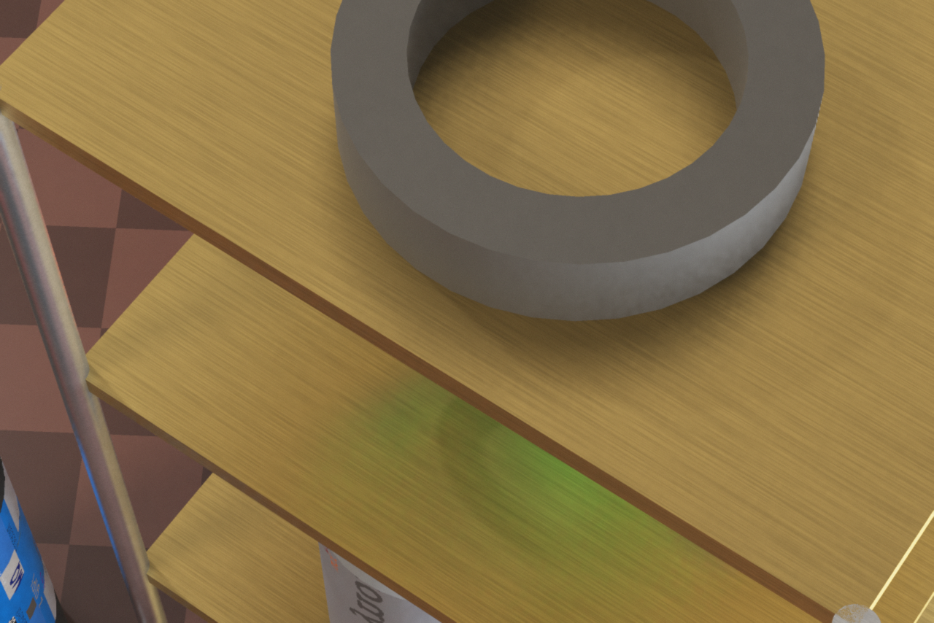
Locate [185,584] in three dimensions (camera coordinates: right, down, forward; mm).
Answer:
(-95, 92, 767)

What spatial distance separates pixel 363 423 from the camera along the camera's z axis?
642mm

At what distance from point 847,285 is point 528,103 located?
8.5 centimetres

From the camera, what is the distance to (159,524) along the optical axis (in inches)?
36.95

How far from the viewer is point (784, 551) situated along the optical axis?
1.544 ft

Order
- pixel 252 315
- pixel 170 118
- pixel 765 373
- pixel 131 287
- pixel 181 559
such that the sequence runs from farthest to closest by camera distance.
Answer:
pixel 131 287, pixel 181 559, pixel 252 315, pixel 170 118, pixel 765 373

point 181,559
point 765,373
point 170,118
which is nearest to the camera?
point 765,373

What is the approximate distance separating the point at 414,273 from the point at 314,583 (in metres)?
0.284

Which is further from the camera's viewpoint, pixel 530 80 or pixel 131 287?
pixel 131 287

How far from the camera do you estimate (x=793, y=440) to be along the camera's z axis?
48.3cm

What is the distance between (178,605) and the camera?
0.921m

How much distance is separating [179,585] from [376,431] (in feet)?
0.515

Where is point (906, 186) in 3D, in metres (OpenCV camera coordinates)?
(0.100, -0.028, 0.515)

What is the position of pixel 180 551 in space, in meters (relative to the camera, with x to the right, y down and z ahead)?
(-0.098, 0.082, 0.773)

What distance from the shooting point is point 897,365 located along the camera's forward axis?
0.492m

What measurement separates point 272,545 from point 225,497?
25mm

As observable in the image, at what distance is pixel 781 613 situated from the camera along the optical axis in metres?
0.612

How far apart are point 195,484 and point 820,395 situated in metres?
0.500

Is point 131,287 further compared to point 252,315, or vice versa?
point 131,287

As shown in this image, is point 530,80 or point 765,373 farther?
point 530,80

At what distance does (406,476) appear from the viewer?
633 mm

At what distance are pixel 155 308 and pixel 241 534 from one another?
0.140 m

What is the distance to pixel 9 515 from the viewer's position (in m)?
0.790
